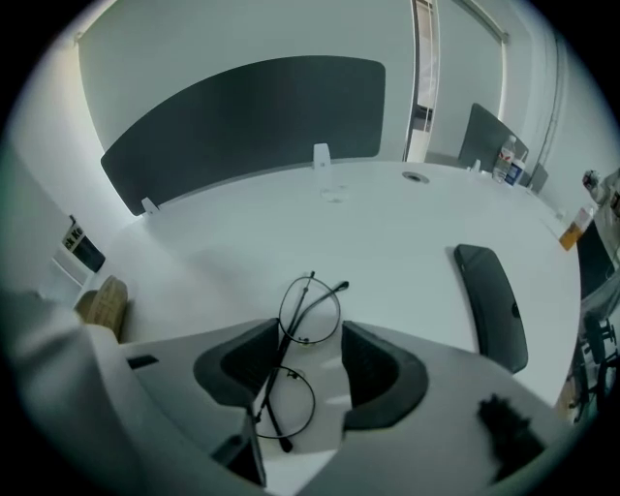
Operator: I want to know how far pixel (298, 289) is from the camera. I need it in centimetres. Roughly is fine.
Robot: 13 centimetres.
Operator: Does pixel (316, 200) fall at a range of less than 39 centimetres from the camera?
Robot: Yes.
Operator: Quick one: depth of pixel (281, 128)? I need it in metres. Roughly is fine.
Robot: 0.26 metres.
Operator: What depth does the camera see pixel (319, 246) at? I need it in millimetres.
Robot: 164 millimetres.
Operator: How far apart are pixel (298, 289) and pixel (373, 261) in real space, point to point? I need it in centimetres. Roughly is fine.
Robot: 8 centimetres.
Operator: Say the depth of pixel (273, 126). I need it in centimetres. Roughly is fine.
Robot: 26 centimetres.
